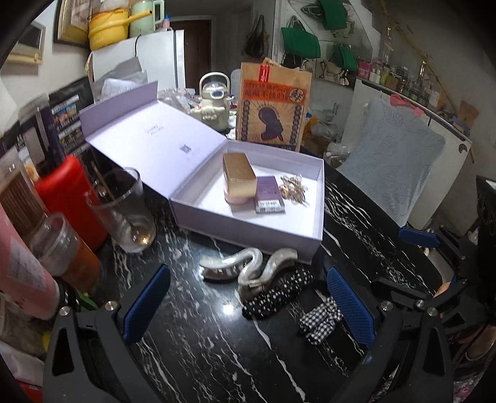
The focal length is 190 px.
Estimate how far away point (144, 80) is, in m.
0.44
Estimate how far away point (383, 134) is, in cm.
66.8
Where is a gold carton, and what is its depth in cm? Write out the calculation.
Position in the image: (240, 177)
Endpoints: (224, 177), (254, 173)
Apparent size = √((254 - 224)² + (177 - 173)²) = 30 px
Real size ≈ 4.8 cm
Depth = focal length × real size / apparent size = 190 × 4.8 / 30 = 30.4 cm
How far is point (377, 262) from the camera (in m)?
0.26
